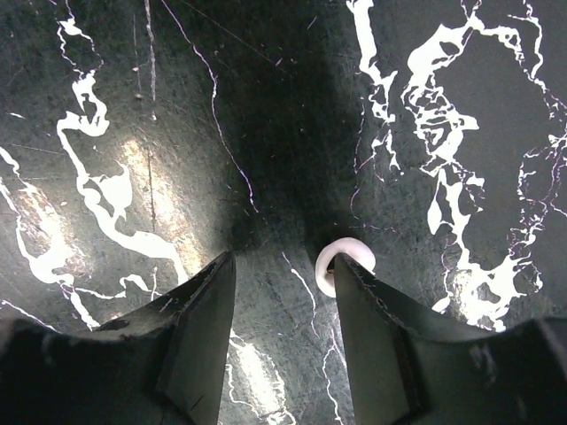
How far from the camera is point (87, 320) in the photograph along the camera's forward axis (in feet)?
0.55

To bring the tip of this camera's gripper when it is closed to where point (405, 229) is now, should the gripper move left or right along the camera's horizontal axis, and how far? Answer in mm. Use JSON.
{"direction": "right", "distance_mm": 56}

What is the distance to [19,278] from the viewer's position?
0.510 ft

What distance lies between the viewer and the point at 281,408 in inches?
7.78

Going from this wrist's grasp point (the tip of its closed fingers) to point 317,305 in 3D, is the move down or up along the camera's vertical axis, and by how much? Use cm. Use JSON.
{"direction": "down", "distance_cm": 2.5}

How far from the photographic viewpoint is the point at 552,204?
158mm

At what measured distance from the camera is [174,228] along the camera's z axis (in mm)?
151

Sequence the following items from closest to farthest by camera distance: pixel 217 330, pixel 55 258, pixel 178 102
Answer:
pixel 217 330 < pixel 178 102 < pixel 55 258

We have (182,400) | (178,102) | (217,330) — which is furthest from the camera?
(178,102)

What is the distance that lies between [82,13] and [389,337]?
140 millimetres

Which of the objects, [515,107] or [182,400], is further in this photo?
[515,107]

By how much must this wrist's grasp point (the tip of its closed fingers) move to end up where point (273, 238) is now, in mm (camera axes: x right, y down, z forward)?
(-4, -9, 6)

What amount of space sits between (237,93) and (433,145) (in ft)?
0.27

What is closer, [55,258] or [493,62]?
[493,62]

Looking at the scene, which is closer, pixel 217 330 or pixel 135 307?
pixel 217 330

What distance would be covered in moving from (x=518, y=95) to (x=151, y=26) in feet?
0.47

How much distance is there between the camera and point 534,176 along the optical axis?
0.15 m

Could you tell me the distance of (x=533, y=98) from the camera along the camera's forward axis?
0.456 ft

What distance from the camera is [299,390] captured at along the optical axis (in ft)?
0.63

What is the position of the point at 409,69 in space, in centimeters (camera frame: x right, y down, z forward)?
(4.7, -5.6, 13.2)

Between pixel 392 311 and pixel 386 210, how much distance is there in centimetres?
7.6

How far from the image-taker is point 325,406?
0.653ft

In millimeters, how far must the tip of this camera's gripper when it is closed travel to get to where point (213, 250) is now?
32

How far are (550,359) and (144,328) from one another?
0.07 metres

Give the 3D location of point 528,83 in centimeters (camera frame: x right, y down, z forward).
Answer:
(9.6, -5.3, 13.6)

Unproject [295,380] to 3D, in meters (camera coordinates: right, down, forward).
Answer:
(0.005, 0.090, 0.190)
